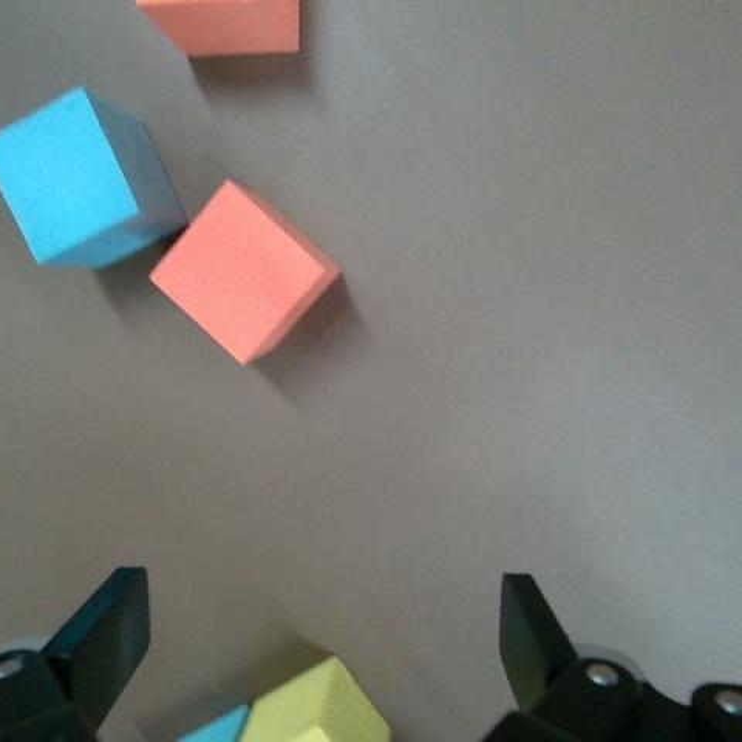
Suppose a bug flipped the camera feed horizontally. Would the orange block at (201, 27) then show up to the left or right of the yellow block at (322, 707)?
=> right
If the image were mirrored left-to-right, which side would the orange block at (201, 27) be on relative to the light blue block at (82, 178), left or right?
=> left
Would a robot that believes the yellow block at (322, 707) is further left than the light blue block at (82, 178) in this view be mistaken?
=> yes
